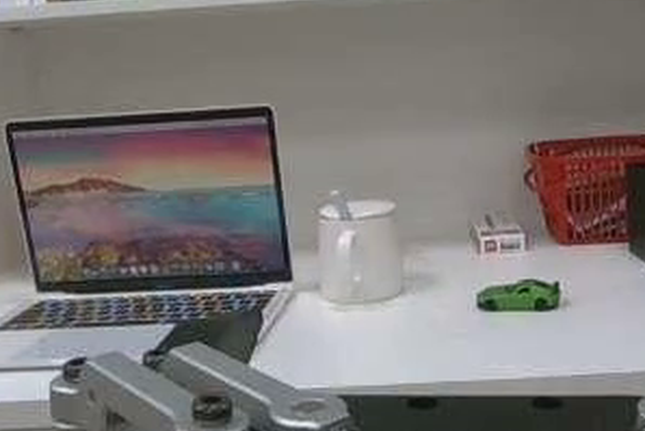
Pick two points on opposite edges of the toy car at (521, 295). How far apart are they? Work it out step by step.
Real span ≈ 8.1 cm
Edges: (477, 295), (559, 295)
Span in pixels = 559 - 477 = 82 px
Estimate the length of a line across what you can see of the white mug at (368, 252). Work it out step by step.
Real span ≈ 8.7 cm
Edges: (319, 252), (401, 252)
Span in pixels = 401 - 319 = 82 px
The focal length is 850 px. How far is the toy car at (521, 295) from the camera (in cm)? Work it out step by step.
Depth = focal length × real span / span in pixels = 850 × 8.1 / 82 = 84.0 cm
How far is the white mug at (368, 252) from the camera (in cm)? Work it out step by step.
Depth = focal length × real span / span in pixels = 850 × 8.7 / 82 = 90.2 cm
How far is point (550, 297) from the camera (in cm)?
82.8
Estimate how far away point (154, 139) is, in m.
0.914
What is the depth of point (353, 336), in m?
0.799
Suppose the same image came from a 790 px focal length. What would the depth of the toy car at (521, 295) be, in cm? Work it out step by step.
Depth = focal length × real span / span in pixels = 790 × 8.1 / 82 = 78.0 cm
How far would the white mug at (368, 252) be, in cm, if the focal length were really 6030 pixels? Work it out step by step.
Depth = focal length × real span / span in pixels = 6030 × 8.7 / 82 = 639.8 cm
